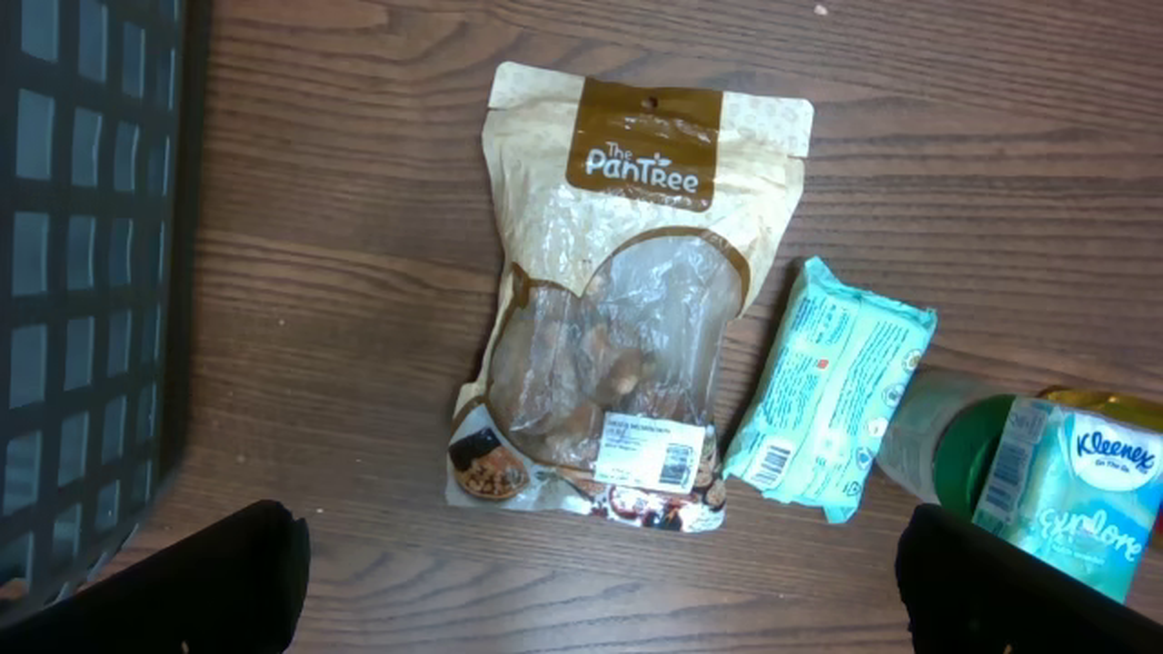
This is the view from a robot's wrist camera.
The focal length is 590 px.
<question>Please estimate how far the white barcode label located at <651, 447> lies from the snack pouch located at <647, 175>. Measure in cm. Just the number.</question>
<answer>12.9</answer>
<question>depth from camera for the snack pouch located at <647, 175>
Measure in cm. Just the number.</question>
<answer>27.6</answer>
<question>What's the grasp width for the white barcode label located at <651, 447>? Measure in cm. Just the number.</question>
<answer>4.8</answer>
